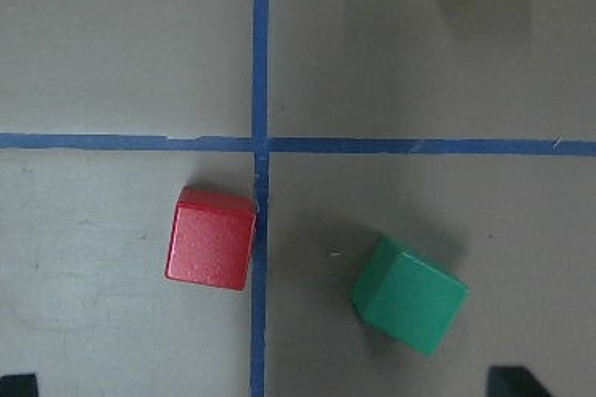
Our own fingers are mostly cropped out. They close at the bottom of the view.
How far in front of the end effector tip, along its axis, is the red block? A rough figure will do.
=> Still 0.28 m.
